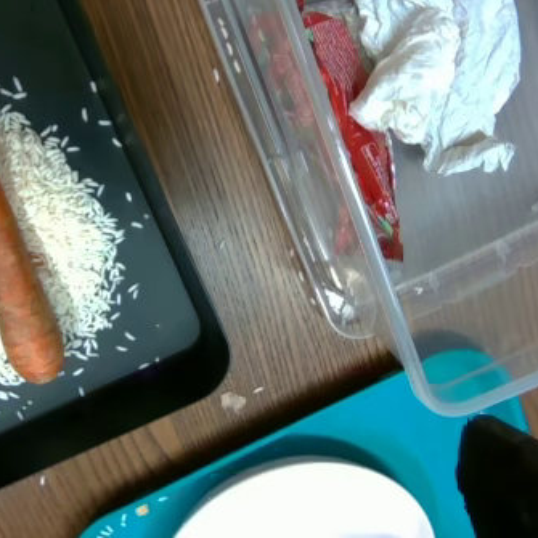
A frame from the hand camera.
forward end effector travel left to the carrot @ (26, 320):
14.2 centimeters.
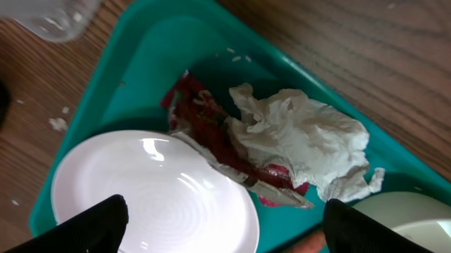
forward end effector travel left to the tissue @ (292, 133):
5.4 centimeters.
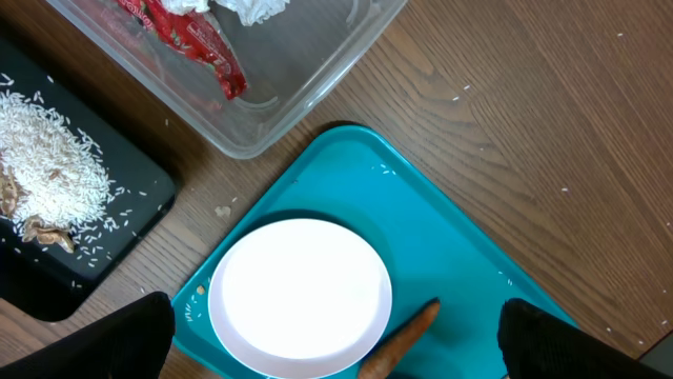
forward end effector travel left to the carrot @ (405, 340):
19.5 centimeters.
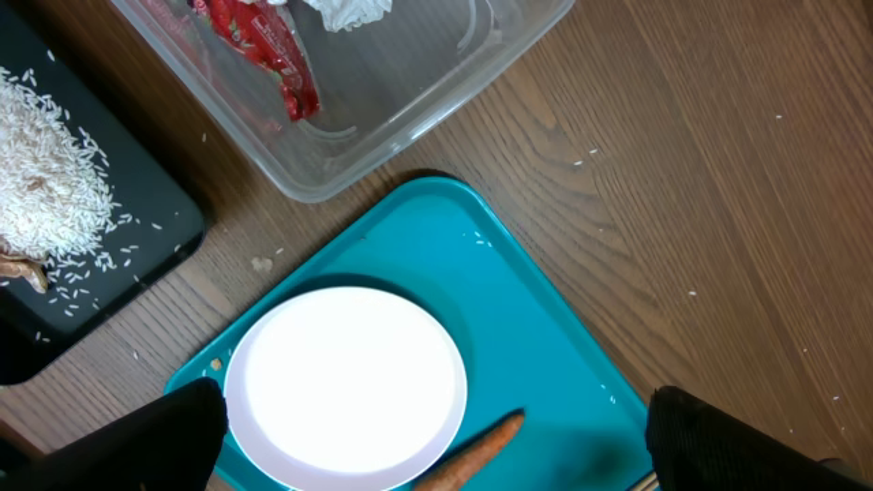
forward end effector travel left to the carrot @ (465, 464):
18.8 centimeters.
